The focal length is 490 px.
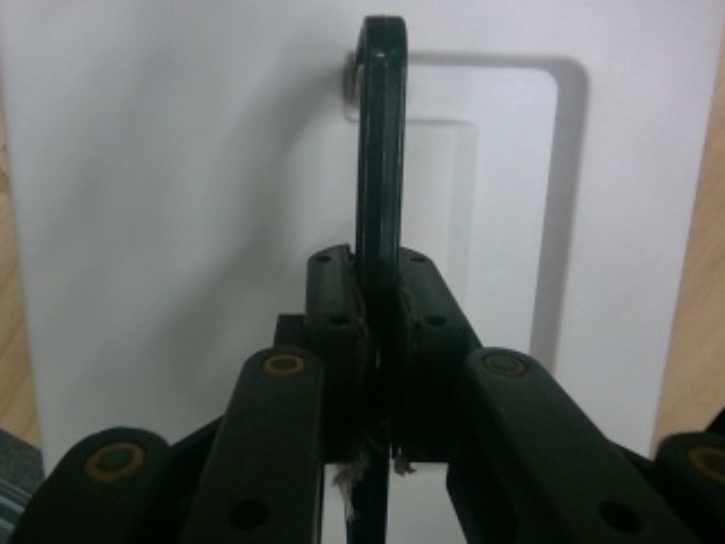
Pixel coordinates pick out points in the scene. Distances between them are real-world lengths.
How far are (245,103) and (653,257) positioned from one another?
150 millimetres

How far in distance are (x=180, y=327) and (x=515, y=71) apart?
13.8 centimetres

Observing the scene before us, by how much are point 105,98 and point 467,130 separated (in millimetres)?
115

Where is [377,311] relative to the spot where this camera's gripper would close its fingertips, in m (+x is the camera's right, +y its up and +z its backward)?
(0.003, 0.000, 0.022)

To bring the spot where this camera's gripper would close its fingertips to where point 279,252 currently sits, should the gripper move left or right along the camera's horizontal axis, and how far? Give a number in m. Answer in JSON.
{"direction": "left", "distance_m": 0.027}

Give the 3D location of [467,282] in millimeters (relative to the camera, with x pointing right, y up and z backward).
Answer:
(36, -4, -176)

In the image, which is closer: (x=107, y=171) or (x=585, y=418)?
(x=585, y=418)

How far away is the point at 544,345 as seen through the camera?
0.185 metres

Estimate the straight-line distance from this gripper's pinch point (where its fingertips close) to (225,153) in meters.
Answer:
0.073

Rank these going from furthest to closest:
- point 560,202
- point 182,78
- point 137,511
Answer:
point 560,202 > point 182,78 > point 137,511

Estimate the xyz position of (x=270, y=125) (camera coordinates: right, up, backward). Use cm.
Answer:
(-2.9, 4.6, -15.2)

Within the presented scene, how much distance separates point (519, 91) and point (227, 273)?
0.113 metres

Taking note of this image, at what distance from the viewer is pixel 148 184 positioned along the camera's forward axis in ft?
0.495

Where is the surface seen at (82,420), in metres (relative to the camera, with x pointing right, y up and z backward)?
(-0.097, -0.051, -0.162)

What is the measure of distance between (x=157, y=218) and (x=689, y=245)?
0.188m

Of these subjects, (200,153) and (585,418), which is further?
(200,153)

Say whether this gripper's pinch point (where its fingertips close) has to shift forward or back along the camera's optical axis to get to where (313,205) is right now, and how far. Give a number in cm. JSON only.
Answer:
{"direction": "forward", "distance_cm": 4.5}

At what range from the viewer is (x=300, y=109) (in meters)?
0.153

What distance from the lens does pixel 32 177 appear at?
14.5 centimetres

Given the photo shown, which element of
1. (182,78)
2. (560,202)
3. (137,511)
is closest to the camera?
(137,511)

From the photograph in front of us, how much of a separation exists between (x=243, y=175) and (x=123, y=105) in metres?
0.042

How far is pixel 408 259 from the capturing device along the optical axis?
0.347 ft

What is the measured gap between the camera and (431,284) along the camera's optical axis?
93mm

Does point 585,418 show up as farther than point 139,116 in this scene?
No

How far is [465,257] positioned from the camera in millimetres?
174

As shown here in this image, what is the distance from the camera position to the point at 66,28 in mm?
138

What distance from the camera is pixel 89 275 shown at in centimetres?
15.3
